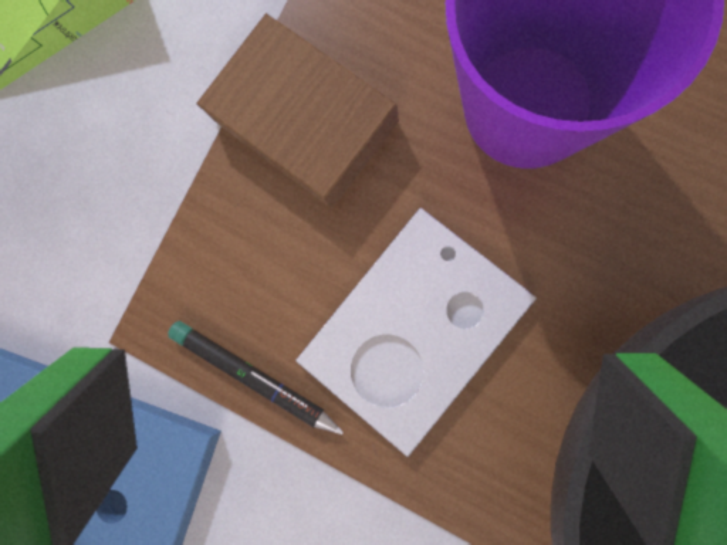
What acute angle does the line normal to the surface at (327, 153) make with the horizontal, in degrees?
90°.
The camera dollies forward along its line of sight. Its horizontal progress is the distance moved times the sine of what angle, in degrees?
8°.
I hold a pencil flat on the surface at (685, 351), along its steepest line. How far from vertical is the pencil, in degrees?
41°.
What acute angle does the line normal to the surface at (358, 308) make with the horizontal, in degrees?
90°.
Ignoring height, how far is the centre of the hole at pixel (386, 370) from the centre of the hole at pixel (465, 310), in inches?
2 in.
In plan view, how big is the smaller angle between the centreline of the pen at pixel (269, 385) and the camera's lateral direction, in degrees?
30°.
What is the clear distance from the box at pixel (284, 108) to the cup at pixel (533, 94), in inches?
1 in.
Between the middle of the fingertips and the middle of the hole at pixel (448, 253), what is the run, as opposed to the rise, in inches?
2 in.
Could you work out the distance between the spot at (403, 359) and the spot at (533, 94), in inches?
5 in.
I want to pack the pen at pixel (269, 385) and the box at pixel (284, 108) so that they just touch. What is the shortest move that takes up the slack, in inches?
3 in.
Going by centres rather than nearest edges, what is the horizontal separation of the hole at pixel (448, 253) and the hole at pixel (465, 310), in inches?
1 in.
